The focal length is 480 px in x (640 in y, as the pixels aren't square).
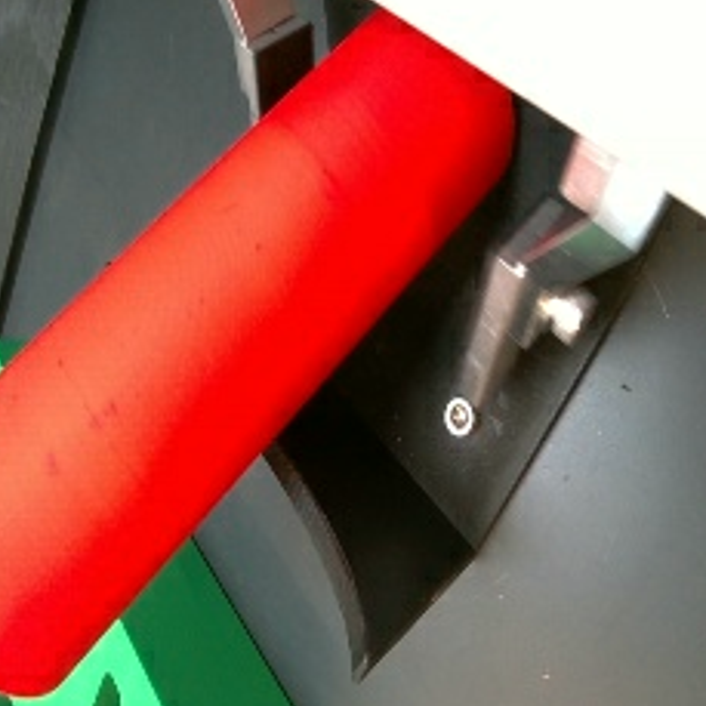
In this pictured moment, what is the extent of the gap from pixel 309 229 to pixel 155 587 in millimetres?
162

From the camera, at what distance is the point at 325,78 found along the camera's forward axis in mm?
112

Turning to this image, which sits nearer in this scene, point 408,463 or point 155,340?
point 155,340

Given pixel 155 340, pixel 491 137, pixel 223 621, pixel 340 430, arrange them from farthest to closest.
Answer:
pixel 223 621 > pixel 340 430 > pixel 491 137 > pixel 155 340

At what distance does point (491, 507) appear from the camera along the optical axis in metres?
0.154

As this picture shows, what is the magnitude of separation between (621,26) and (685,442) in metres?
0.103

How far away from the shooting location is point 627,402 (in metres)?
0.141

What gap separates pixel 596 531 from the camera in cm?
14.4

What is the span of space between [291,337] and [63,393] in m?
0.044

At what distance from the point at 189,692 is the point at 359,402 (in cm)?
10.7

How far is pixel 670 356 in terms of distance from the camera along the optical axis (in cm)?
13.6

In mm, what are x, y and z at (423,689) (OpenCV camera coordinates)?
(25, 91, 172)

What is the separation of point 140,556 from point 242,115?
17.3 cm

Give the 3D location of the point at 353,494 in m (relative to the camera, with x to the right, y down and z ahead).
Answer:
(0.000, 0.031, 0.139)

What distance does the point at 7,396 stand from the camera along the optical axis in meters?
0.090

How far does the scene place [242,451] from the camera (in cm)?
10.3

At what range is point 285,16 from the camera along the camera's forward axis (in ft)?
0.427

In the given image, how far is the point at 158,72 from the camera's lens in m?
0.258

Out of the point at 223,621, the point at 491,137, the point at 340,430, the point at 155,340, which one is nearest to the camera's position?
the point at 155,340

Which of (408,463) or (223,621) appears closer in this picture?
(408,463)

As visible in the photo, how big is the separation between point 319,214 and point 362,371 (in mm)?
83

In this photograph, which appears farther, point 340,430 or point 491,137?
point 340,430

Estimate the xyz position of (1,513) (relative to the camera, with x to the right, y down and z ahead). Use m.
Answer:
(-0.063, 0.022, 0.085)
